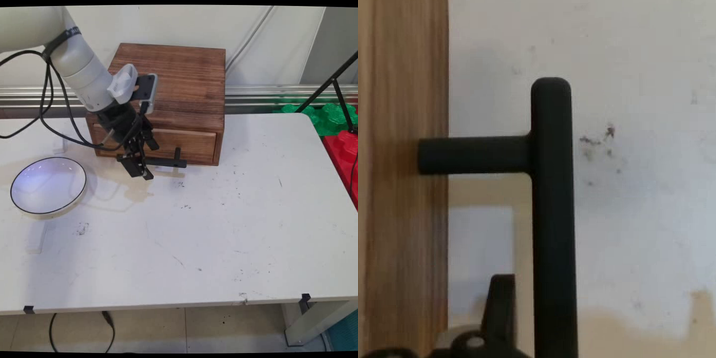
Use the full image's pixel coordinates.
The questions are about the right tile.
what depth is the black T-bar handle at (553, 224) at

220 millimeters.

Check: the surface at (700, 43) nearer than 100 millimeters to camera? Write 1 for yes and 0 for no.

0

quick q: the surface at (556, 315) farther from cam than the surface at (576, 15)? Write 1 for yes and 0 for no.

0

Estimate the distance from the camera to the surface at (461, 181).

296 millimeters.

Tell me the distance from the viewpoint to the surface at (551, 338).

213 millimeters.

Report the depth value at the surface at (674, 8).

299 millimeters.

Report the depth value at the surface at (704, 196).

285 millimeters.

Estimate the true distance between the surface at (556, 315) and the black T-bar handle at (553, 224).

31 millimeters.

